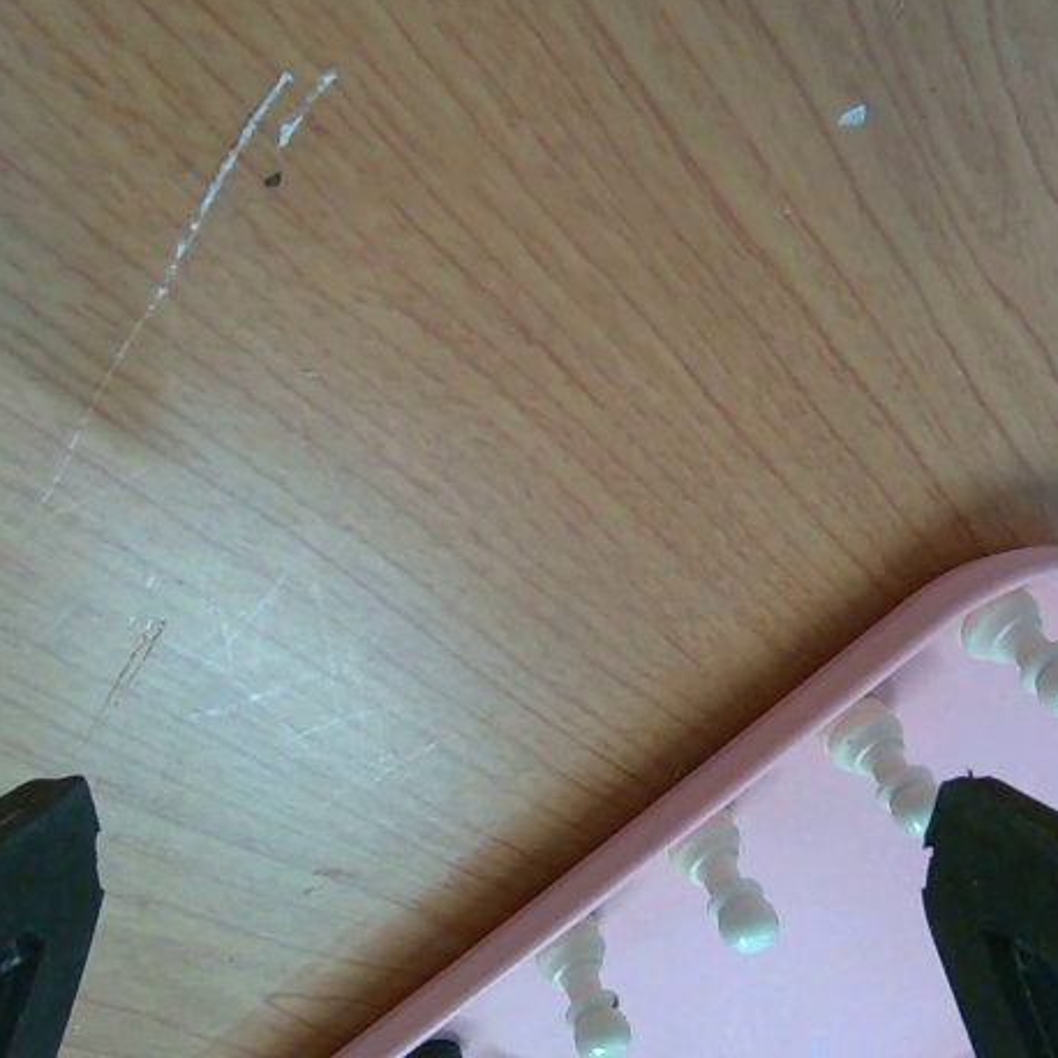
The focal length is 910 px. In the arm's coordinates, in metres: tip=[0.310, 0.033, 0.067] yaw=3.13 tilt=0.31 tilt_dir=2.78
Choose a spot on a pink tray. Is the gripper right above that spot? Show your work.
Pink tray: at (851, 982)
Spot straight below the gripper: (412, 556)
Offset right in the picture ≈ 0.115 m
Offset up in the picture ≈ -0.164 m
Picture right, in the arm's axes = (cos(yaw), sin(yaw)) = (cos(3.13), sin(3.13)) = (-1.000, 0.012)
Picture up, in the arm's axes = (-sin(yaw), cos(yaw)) = (-0.012, -1.000)
Move = offset right · picture right + offset up · picture up = 0.115 · (-1.000, 0.012) + (-0.164) · (-0.012, -1.000) = (-0.113, 0.165) m
Target = tip + move = (0.310, 0.033) + (-0.113, 0.165) = (0.197, 0.198) m
Distance to move = √((-0.113)² + 0.165²) = 0.200 m
Lined up (within 0.02 m)? 0.200 ≥ 0.02, so no
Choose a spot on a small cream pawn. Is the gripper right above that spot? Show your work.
Small cream pawn: at (708, 855)
Spot straight below the gripper: (412, 556)
Offset right in the picture ≈ 0.054 m
Offset up in the picture ≈ -0.074 m
Picture right, in the arm's axes = (cos(yaw), sin(yaw)) = (cos(3.13), sin(3.13)) = (-1.000, 0.012)
Picture up, in the arm's axes = (-sin(yaw), cos(yaw)) = (-0.012, -1.000)
Move = offset right · picture right + offset up · picture up = 0.054 · (-1.000, 0.012) + (-0.074) · (-0.012, -1.000) = (-0.053, 0.075) m
Target = tip + move = (0.310, 0.033) + (-0.053, 0.075) = (0.257, 0.108) m
Distance to move = √((-0.053)² + 0.075²) = 0.092 m
Lined up (within 0.02 m)? 0.092 ≥ 0.02, so no
